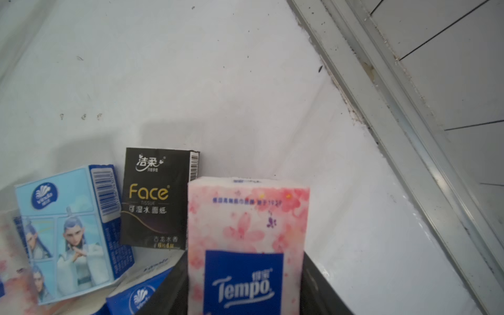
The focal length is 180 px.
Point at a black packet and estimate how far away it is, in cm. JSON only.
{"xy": [156, 196], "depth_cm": 11.5}
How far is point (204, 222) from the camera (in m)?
0.067
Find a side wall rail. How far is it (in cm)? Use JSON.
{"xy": [395, 131], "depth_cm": 14.2}
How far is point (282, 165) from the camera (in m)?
0.137
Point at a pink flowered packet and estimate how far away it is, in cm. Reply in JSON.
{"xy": [245, 218], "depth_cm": 6.7}
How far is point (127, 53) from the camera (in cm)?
14.1
